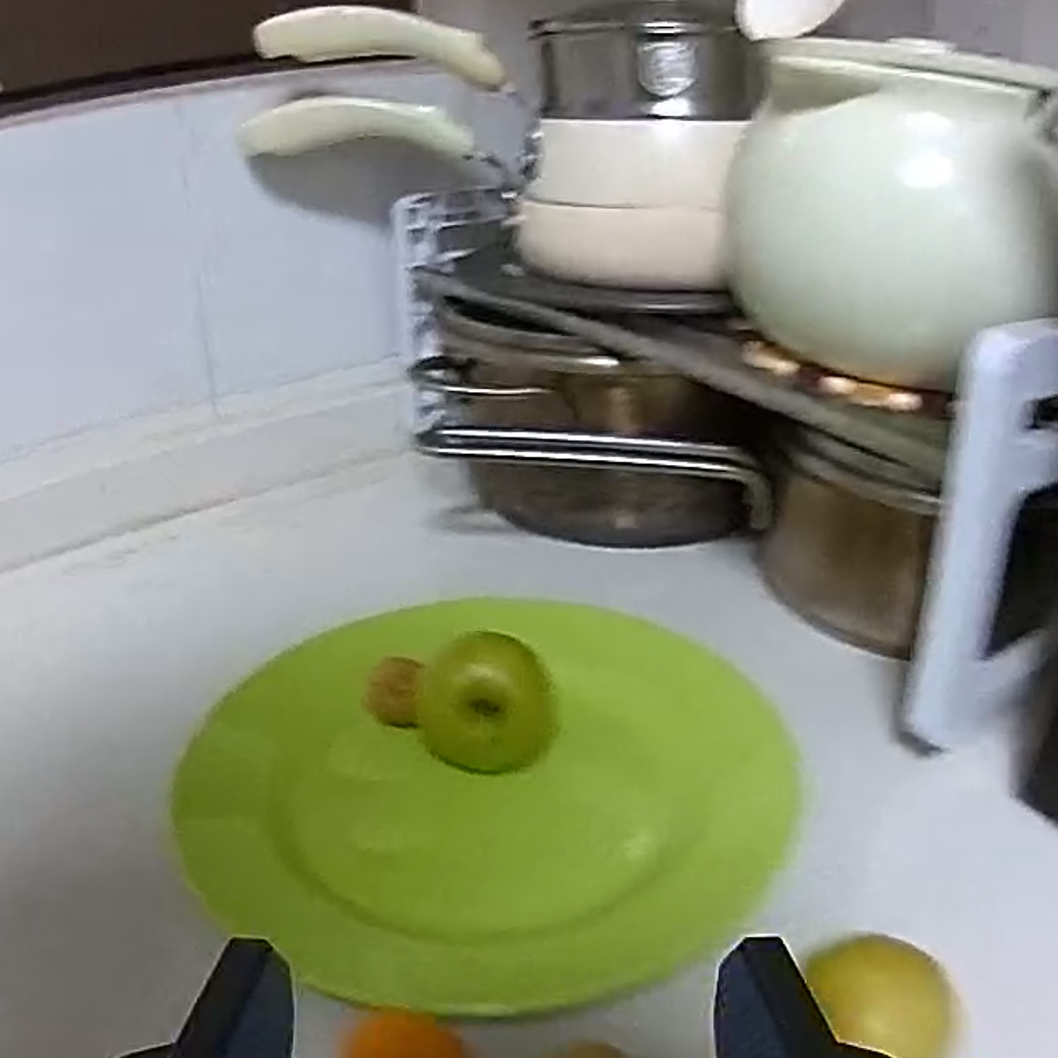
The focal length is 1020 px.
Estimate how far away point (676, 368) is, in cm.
42.3
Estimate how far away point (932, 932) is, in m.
0.308
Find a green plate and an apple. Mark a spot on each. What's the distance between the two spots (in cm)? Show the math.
Green plate: pixel (409, 880), depth ≈ 33.3 cm
Apple: pixel (484, 701), depth ≈ 36.0 cm
Offset across the image ≈ 6.4 cm
Depth offset = 36.0 − 33.3 = 2.7 cm
Straight-line distance = √(offset across the image² + depth offset²) = √(6.4² + 2.7²) = 6.9 cm
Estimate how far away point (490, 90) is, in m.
0.471
